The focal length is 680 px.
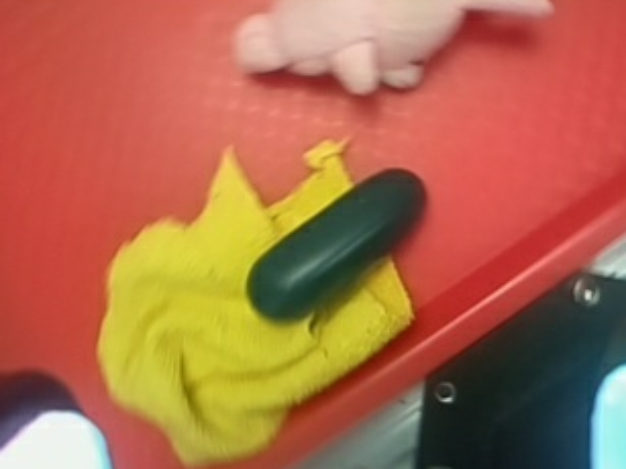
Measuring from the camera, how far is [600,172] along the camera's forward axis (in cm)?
24.1

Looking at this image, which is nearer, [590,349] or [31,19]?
[590,349]

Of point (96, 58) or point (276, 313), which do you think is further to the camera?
point (96, 58)

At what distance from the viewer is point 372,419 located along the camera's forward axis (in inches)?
9.39

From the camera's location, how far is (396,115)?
0.249 m

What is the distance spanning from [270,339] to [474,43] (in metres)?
0.131

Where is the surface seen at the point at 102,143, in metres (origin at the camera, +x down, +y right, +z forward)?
(-0.035, -0.082, 0.265)

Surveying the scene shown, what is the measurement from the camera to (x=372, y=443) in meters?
0.242

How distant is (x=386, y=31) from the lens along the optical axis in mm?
219

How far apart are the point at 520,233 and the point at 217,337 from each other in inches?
4.51

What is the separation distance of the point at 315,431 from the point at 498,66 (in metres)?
0.148

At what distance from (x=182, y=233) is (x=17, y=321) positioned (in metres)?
0.084

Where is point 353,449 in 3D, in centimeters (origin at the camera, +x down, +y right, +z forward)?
(7.6, 1.4, 24.2)

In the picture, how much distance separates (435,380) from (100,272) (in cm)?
13.2

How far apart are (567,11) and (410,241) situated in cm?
10.6

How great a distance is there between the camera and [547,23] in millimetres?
243

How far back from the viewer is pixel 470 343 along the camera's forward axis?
9.14 inches

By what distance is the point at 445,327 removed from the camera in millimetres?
232

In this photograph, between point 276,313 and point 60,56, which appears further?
point 60,56

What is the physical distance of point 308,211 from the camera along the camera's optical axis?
248 millimetres

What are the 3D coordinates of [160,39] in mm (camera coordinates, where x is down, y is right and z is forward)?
(-76, -60, 262)
